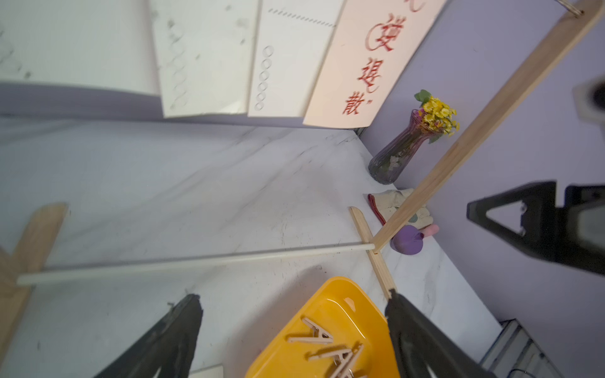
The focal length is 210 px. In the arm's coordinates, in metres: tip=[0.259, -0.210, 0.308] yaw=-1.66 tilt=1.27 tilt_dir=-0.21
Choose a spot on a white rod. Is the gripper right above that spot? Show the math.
White rod: at (80, 273)
Spot straight below the gripper: (220, 374)
Error right in the picture ≈ -0.211 m
Error up in the picture ≈ 0.092 m
Picture right, in the arm's axes = (cos(yaw), sin(yaw)) = (cos(-1.66), sin(-1.66)) = (-0.089, -0.996)
Picture up, in the arm's axes = (-sin(yaw), cos(yaw)) = (0.996, -0.089)
Move = error right * picture right + error up * picture up = -0.211 * (-0.089, -0.996) + 0.092 * (0.996, -0.089) = (0.110, 0.202) m
Goal = tip + move = (0.259, -0.210) + (0.110, 0.202) = (0.369, -0.008) m
Length of the move = sqrt(0.110^2 + 0.202^2) = 0.230 m
Lined up (within 0.02 m)? 0.230 >= 0.02, so no
